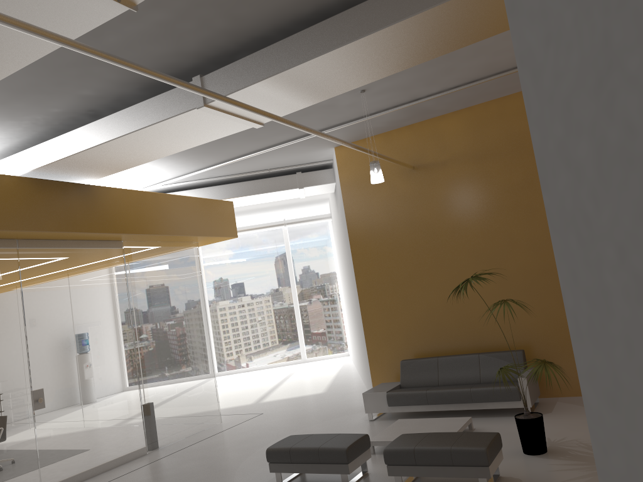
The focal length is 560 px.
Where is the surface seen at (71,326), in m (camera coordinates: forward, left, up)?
(7.73, 3.47, -1.18)

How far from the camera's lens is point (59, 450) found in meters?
7.25

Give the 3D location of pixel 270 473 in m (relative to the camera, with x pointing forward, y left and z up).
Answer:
(6.50, 0.60, -2.71)

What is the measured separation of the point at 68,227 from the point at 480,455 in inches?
227

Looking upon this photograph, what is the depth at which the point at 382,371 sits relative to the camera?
9.34 metres

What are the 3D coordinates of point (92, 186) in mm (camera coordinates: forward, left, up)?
(7851, 3227, 766)

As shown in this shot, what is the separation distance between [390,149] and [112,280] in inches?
193

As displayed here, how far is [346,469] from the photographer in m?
5.57

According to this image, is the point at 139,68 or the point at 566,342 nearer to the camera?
the point at 139,68

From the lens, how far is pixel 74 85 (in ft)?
19.1

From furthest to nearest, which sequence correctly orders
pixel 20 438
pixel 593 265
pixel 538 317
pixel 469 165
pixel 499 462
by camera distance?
pixel 469 165 → pixel 538 317 → pixel 20 438 → pixel 499 462 → pixel 593 265

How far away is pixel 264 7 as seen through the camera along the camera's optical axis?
16.0 feet

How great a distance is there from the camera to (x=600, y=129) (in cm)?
122

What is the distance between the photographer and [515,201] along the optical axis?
8.32 meters

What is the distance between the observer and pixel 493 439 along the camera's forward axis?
5110mm

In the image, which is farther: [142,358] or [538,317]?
[142,358]

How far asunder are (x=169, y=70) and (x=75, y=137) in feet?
5.28

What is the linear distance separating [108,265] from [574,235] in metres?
8.06

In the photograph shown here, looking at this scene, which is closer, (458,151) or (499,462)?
(499,462)

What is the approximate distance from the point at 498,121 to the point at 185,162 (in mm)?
5054

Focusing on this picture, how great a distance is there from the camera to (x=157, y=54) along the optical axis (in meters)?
5.42

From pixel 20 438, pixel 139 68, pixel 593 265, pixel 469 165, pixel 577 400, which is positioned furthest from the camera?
pixel 469 165

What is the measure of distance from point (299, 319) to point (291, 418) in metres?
8.10
